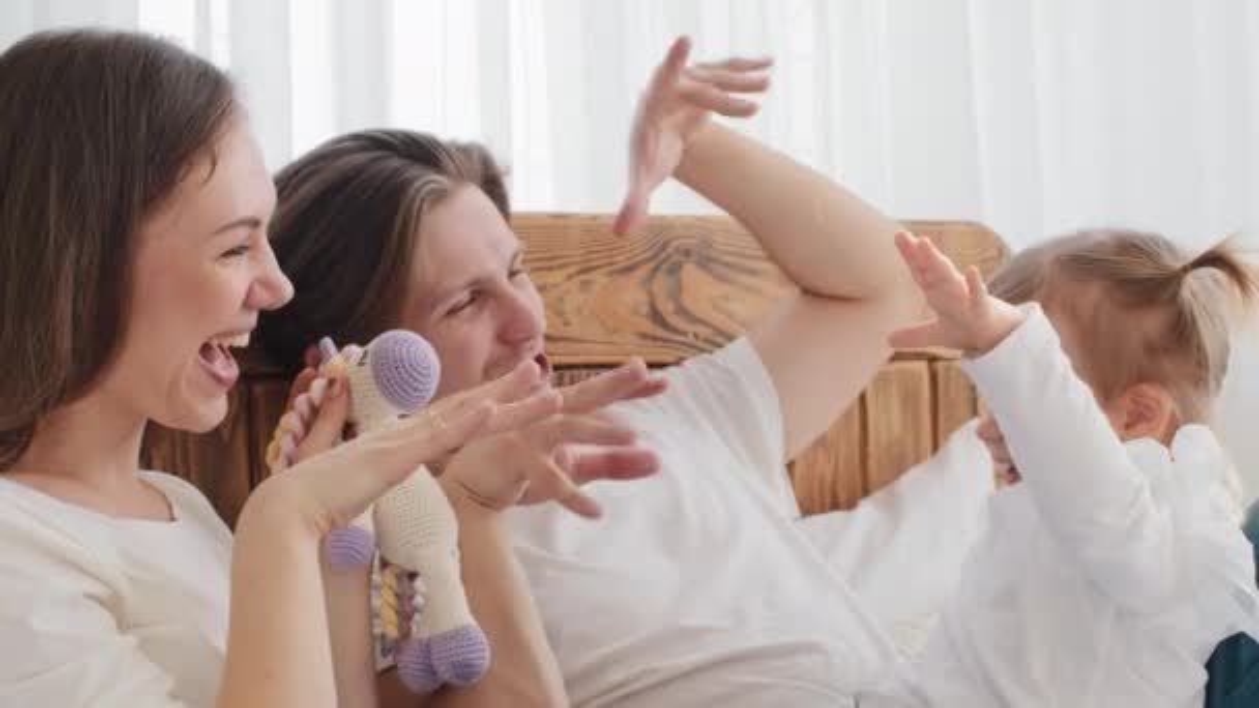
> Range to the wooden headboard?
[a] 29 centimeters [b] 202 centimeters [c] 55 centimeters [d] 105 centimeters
[b] 202 centimeters
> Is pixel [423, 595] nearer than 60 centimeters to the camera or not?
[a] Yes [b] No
[b] No
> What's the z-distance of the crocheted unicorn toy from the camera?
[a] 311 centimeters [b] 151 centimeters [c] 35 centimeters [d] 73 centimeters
[b] 151 centimeters
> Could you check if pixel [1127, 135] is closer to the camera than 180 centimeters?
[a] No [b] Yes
[a] No
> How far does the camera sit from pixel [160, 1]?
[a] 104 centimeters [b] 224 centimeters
[b] 224 centimeters
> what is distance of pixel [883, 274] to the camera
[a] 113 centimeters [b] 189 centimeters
[b] 189 centimeters
